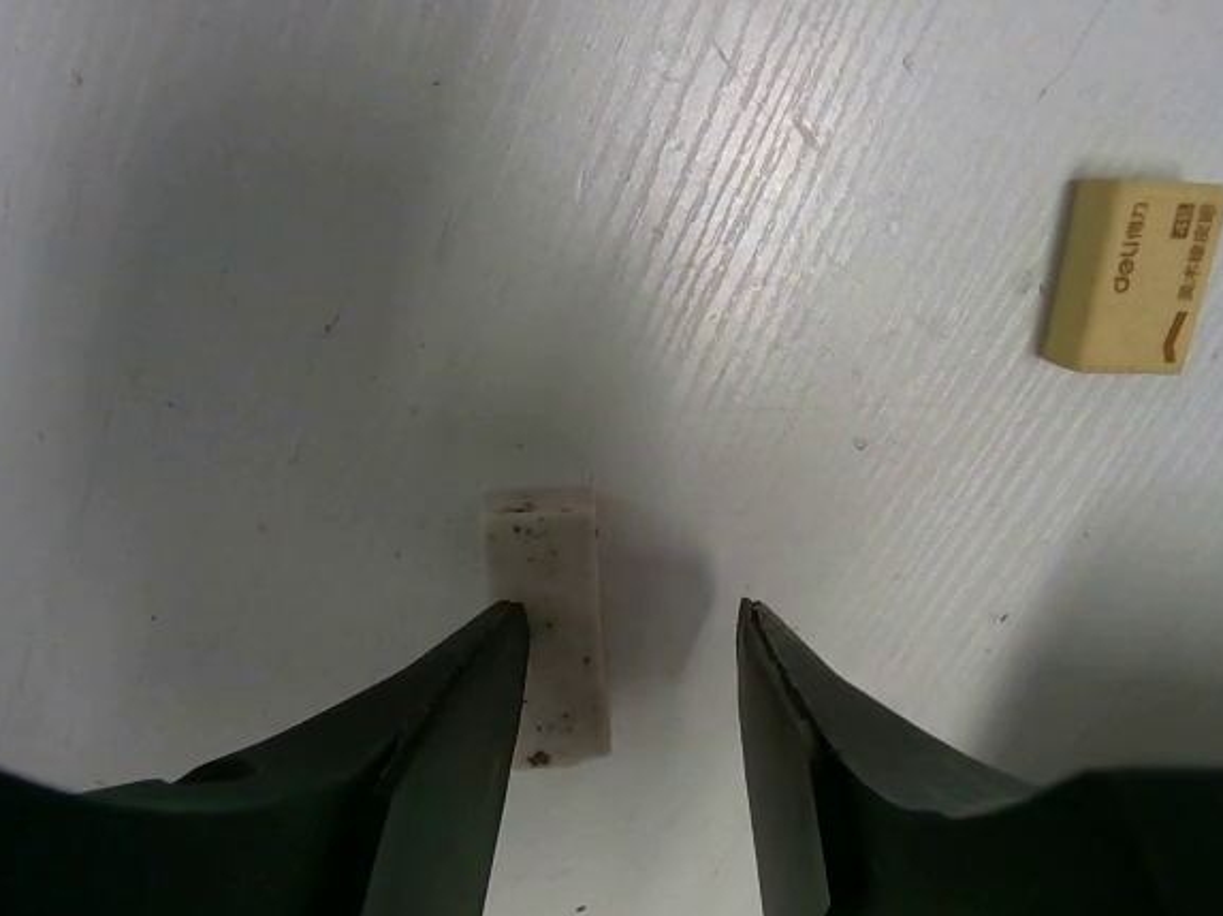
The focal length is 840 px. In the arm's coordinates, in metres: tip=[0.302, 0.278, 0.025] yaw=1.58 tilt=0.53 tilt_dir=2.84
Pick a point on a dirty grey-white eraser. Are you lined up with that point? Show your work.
Dirty grey-white eraser: at (558, 609)
Spot straight below the gripper: (619, 583)
Gap right in the image ~ -0.013 m
Gap up in the image ~ 0.000 m
Image right, in the arm's axes = (cos(yaw), sin(yaw)) = (cos(1.58), sin(1.58)) = (-0.009, 1.000)
Image up, in the arm's axes = (-sin(yaw), cos(yaw)) = (-1.000, -0.009)
Move = gap right * image right + gap up * image up = -0.013 * (-0.009, 1.000) + 0.000 * (-1.000, -0.009) = (0.000, -0.013) m
New position = tip + move = (0.302, 0.278) + (0.000, -0.013) = (0.302, 0.265) m
Distance to move = sqrt(0.000**2 + (-0.013)**2) = 0.013 m
Lined up (within 0.02 m)? 0.013 < 0.02, so yes
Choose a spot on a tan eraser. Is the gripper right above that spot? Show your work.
Tan eraser: at (1136, 276)
Spot straight below the gripper: (619, 583)
Gap right in the image ~ 0.087 m
Gap up in the image ~ 0.058 m
Image right, in the arm's axes = (cos(yaw), sin(yaw)) = (cos(1.58), sin(1.58)) = (-0.009, 1.000)
Image up, in the arm's axes = (-sin(yaw), cos(yaw)) = (-1.000, -0.009)
Move = gap right * image right + gap up * image up = 0.087 * (-0.009, 1.000) + 0.058 * (-1.000, -0.009) = (-0.059, 0.086) m
New position = tip + move = (0.302, 0.278) + (-0.059, 0.086) = (0.243, 0.364) m
Distance to move = sqrt((-0.059)**2 + 0.086**2) = 0.104 m
Lined up (within 0.02 m)? 0.104 >= 0.02, so no
